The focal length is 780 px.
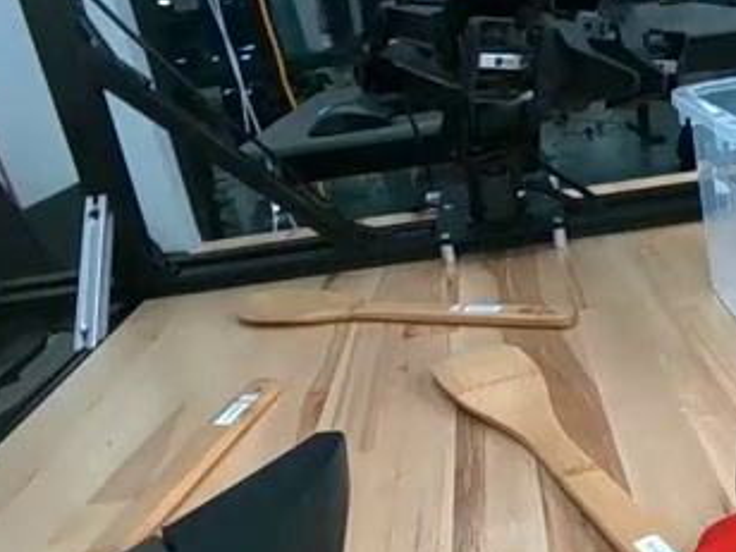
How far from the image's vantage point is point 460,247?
762mm

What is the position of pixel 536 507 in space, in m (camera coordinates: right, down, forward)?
(0.084, 0.116, 0.375)

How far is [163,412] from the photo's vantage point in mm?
566

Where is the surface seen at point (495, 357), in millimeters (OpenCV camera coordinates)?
(87, 55, 515)

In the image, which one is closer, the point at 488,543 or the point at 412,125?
the point at 488,543

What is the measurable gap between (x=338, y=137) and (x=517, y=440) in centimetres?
84.5

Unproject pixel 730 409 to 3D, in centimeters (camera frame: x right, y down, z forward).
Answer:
(20.4, 7.5, 41.2)

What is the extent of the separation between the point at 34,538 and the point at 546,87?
427 millimetres

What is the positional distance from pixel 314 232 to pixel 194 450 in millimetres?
388

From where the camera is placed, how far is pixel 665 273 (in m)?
0.628

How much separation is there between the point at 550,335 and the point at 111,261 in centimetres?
45.2

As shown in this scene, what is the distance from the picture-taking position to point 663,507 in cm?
34.9

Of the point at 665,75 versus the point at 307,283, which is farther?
the point at 307,283

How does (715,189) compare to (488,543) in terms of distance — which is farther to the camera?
(715,189)

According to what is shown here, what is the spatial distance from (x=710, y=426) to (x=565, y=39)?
0.288 meters

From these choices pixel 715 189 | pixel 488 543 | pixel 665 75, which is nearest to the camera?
pixel 488 543

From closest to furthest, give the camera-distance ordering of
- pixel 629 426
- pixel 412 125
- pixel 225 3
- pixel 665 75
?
pixel 629 426
pixel 665 75
pixel 412 125
pixel 225 3

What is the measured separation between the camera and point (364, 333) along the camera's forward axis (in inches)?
24.85

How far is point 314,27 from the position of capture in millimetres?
3663

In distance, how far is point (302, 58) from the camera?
3692mm

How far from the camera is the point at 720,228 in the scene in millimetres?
506

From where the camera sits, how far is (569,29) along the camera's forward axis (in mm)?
555

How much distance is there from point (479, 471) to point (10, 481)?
11.81 inches
